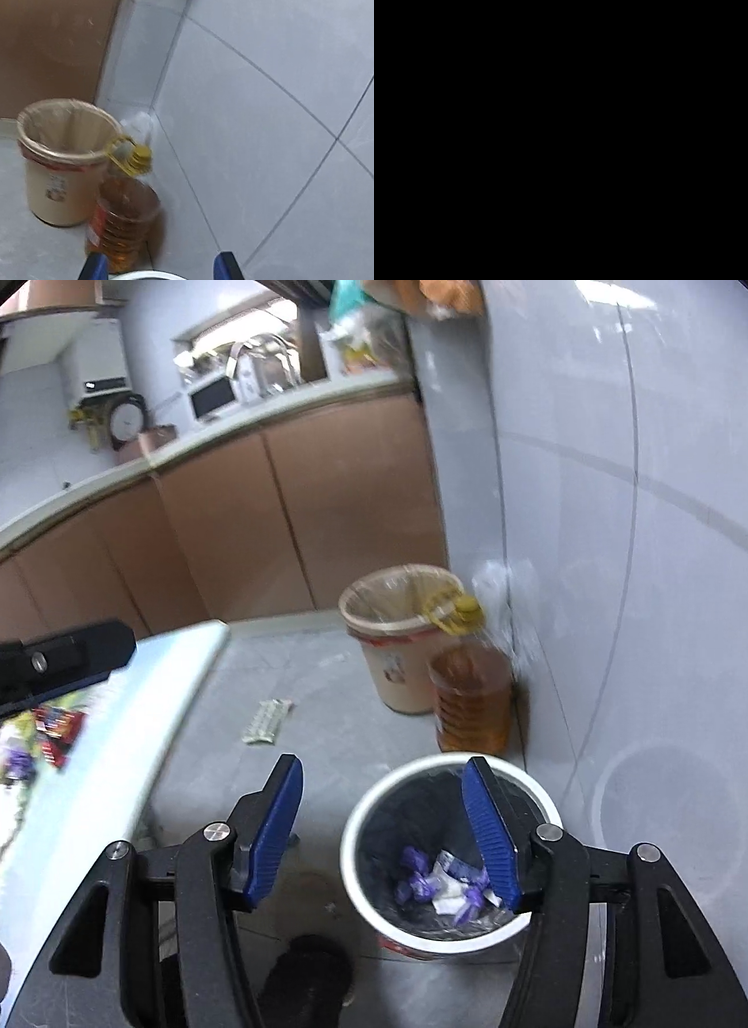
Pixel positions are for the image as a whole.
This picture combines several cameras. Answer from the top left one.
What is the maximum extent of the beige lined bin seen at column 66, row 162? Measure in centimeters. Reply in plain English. Roughly 35.8 cm.
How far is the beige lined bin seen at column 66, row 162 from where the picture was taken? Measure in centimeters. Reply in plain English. 66.8 cm or so.
